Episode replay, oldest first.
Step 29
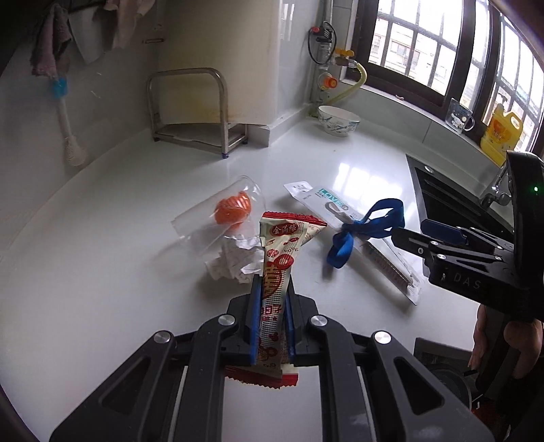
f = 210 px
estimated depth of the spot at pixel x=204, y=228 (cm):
20.4
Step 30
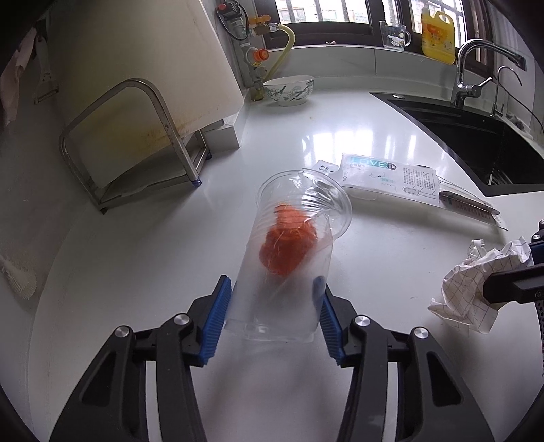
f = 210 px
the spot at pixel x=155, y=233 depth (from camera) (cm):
21.7
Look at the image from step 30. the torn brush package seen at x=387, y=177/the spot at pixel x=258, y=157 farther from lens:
spot at pixel x=258, y=157
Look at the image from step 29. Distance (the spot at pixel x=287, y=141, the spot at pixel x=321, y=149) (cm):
7.7
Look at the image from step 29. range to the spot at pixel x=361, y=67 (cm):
40.9
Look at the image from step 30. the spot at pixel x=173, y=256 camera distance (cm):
18.8
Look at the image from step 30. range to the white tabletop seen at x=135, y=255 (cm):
20.0
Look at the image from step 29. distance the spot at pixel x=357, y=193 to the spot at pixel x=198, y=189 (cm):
26.2
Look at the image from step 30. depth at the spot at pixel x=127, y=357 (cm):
5.0
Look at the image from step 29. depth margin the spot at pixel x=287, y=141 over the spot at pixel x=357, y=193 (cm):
10.3
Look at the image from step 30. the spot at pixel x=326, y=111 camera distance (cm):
35.9
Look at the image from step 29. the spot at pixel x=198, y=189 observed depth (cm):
30.0
